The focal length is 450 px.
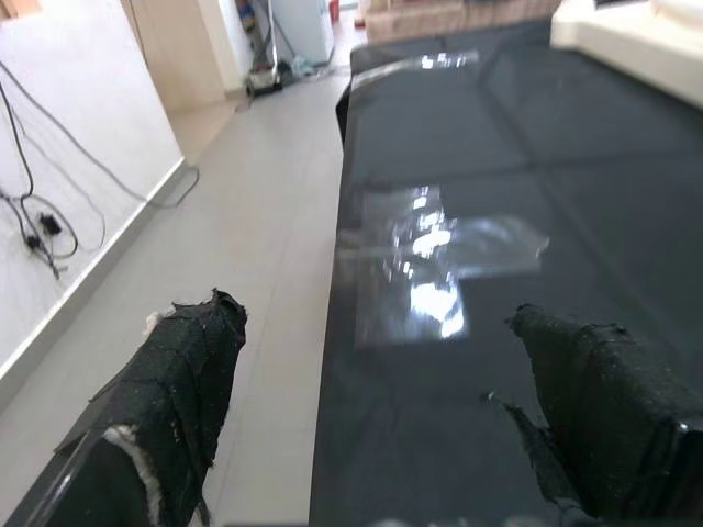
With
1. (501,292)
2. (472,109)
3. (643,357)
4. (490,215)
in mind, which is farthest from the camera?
(472,109)

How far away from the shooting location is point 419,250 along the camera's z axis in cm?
26.6

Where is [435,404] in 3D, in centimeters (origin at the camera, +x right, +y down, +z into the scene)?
(3.3, 5.8, 18.0)

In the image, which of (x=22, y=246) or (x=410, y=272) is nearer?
(x=410, y=272)

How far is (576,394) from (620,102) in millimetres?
415

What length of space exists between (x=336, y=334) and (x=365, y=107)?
1.131 ft

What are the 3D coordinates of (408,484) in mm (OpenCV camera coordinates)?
(19, 78, 156)

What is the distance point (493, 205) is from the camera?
0.964 ft

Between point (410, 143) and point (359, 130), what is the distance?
0.069 m

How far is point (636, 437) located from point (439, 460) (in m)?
0.109

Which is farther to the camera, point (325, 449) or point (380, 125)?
point (380, 125)

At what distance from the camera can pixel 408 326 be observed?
21.8cm

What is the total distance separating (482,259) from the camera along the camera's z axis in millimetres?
250

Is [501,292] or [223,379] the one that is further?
[501,292]

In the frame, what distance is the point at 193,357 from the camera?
7.5 cm

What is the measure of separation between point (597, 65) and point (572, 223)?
0.336 metres

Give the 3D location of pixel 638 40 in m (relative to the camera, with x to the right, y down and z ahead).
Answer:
(0.289, -0.225, 0.449)

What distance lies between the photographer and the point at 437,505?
149 millimetres

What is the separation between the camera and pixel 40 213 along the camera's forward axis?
4.439ft

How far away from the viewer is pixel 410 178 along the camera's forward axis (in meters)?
0.343

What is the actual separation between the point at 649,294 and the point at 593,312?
0.029 metres

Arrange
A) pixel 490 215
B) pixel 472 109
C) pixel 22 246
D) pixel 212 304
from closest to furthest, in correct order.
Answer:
pixel 212 304 < pixel 490 215 < pixel 472 109 < pixel 22 246

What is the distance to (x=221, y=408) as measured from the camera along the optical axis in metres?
0.085
